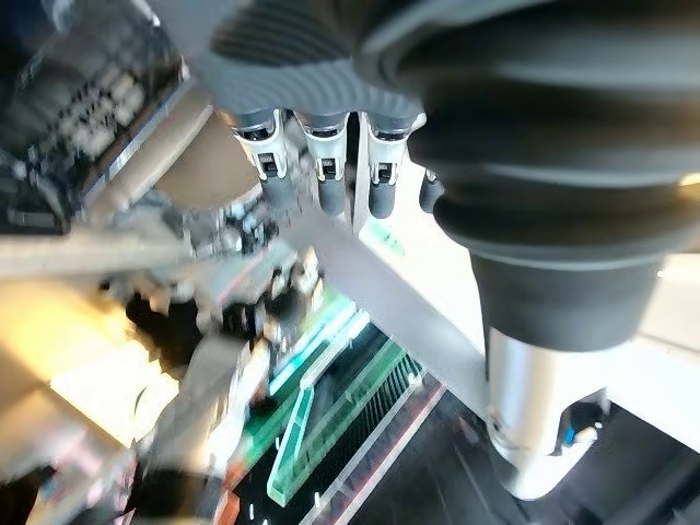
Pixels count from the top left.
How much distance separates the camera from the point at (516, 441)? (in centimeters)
11.0 centimeters
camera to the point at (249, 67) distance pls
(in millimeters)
76 millimeters
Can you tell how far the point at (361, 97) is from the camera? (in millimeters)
83 millimeters
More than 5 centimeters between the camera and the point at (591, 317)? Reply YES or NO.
YES
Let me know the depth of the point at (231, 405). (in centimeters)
29.3 centimeters
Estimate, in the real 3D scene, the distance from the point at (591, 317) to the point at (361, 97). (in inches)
2.9 inches
